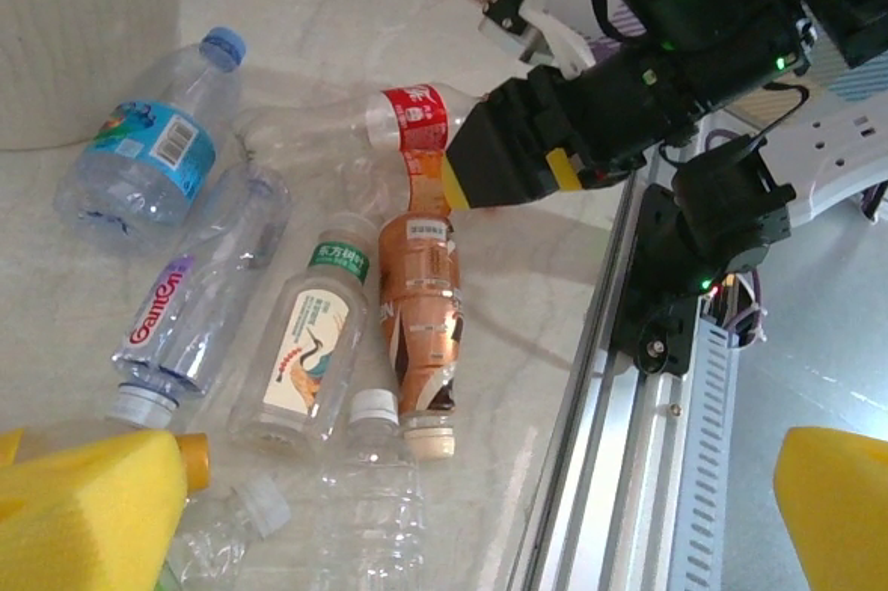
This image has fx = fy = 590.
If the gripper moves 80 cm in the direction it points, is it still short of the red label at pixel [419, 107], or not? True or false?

False

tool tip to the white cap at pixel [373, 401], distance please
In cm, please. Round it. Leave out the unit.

29

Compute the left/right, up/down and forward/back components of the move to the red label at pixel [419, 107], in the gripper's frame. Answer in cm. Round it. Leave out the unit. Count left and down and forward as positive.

4, 4, 40

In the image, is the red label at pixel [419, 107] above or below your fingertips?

Above

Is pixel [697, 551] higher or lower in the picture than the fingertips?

Lower

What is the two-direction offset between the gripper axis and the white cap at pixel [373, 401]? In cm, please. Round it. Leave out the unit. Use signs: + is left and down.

6, 18

